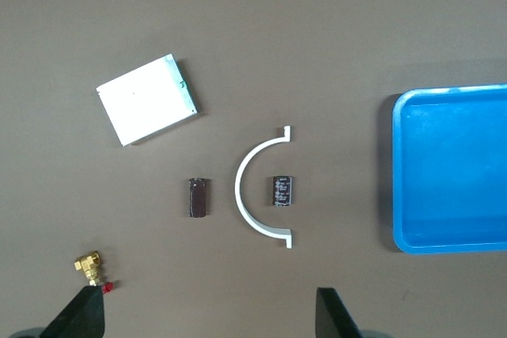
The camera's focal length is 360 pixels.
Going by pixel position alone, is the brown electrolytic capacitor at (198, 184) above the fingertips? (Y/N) Y
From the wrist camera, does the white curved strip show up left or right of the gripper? right
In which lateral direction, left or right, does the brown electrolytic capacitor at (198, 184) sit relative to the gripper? left
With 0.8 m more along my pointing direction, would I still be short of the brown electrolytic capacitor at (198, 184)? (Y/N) N
